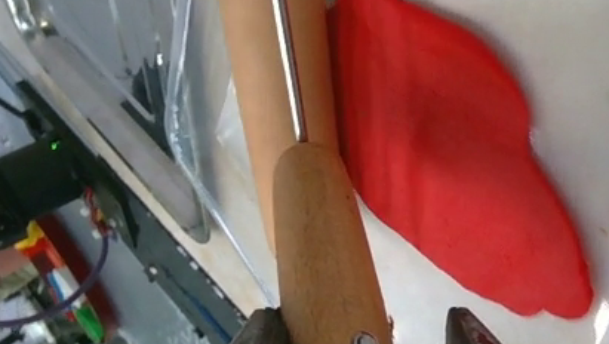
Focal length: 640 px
Depth ordering question: the surface at <434, 310> in front of the surface at <217, 232> relative to the camera?
Yes.
I need to know which of the surface at <48, 15> and the surface at <320, 196> is farther from the camera.
surface at <48, 15>
Looking at this photo, is the surface at <480, 269> or the surface at <68, 221> farther from where the picture was taken?
surface at <68, 221>
Is the surface at <428, 89> more distant from the camera than 30 cm?
No.
Please estimate how far the surface at <434, 310> lies from the surface at <428, 89>. [cm]
9.8
